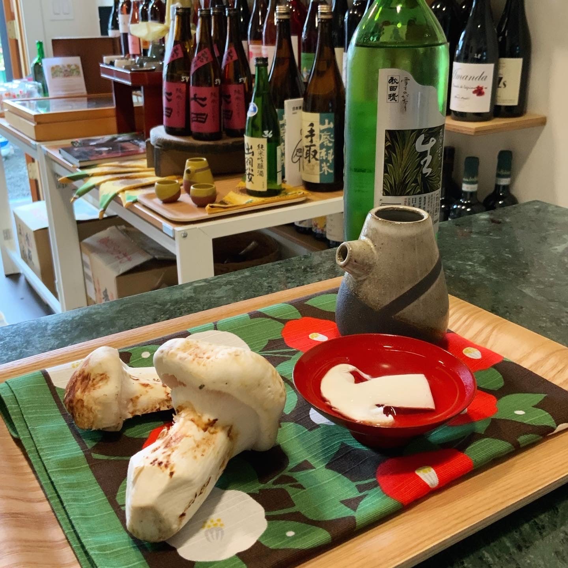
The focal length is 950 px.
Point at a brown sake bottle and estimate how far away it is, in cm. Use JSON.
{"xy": [324, 116], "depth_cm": 196.3}
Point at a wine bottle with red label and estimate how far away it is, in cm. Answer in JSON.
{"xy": [205, 84], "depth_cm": 213.3}
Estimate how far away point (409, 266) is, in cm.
123.6
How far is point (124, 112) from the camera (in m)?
2.60
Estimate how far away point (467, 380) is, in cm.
117.3
